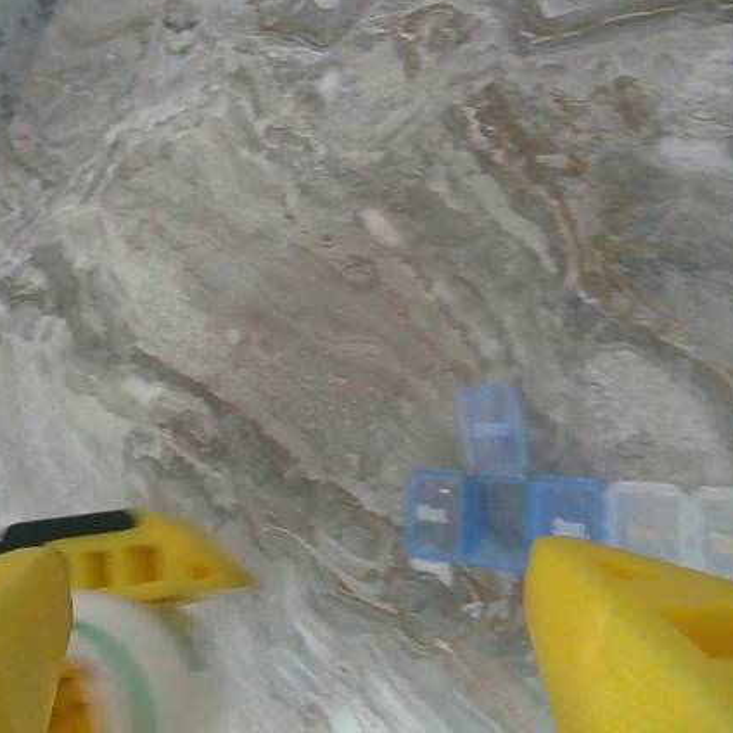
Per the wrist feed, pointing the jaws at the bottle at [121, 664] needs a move down.
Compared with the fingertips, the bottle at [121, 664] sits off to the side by 3.5 centimeters to the left.
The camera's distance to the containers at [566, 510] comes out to 27.2 centimeters.
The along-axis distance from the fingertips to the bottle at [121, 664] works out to 2.5 centimeters.
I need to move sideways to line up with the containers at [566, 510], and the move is 11.2 centimeters to the right.
